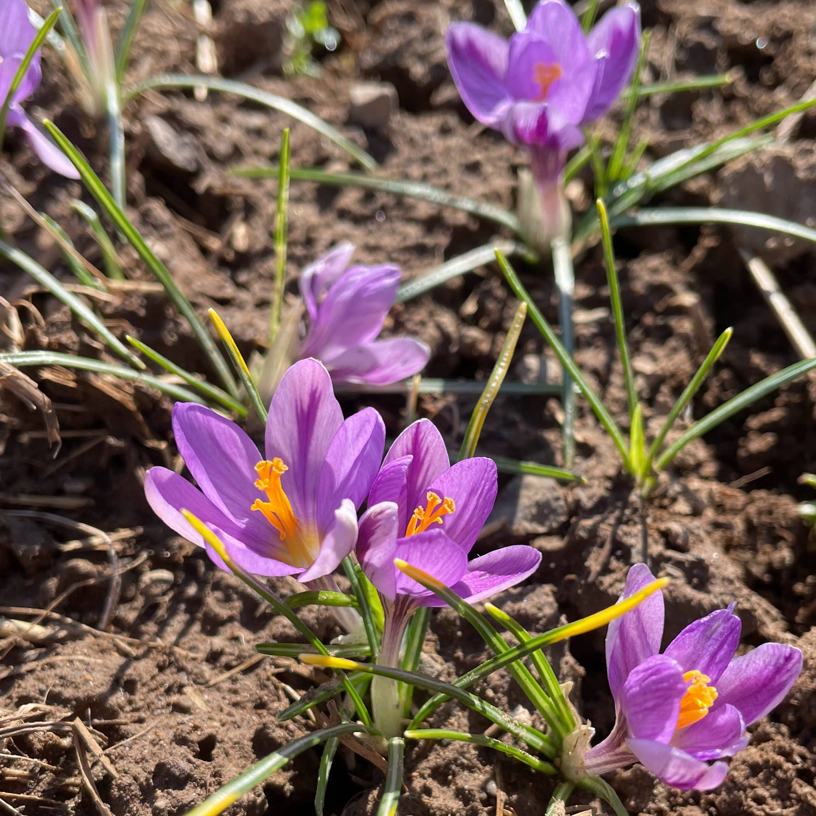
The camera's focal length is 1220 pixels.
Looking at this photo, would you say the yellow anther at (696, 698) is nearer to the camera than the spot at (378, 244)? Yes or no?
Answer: yes
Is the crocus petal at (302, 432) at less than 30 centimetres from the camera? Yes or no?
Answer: yes
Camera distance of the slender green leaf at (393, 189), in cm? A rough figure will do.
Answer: 38 centimetres
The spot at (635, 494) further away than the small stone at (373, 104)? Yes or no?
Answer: no
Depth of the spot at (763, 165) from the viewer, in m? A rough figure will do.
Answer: 0.37 metres
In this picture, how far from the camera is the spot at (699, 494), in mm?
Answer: 326 millimetres
